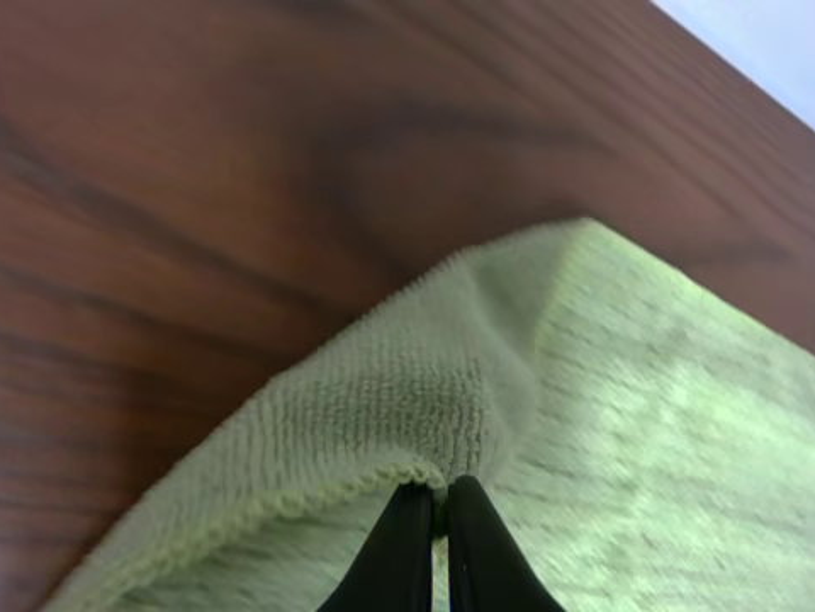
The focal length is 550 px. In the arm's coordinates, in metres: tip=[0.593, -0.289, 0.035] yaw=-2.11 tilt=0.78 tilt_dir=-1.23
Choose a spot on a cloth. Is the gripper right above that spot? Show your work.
Cloth: pixel (552, 373)
Where the gripper would land: (339, 469)
Offset right in the image ≈ 0.062 m
Offset up in the image ≈ 0.022 m
Image right, in the arm's axes = (cos(yaw), sin(yaw)) = (cos(-2.11), sin(-2.11)) = (-0.513, -0.858)
Image up, in the arm's axes = (-sin(yaw), cos(yaw)) = (0.858, -0.513)
Move = offset right × image right + offset up × image up = 0.062 × (-0.513, -0.858) + 0.022 × (0.858, -0.513) = (-0.013, -0.064) m
New position = tip + move = (0.593, -0.289) + (-0.013, -0.064) = (0.580, -0.353) m
Length of the move = √((-0.013)² + (-0.064)²) = 0.065 m
Lined up (within 0.02 m)? 0.065 ≥ 0.02, so no
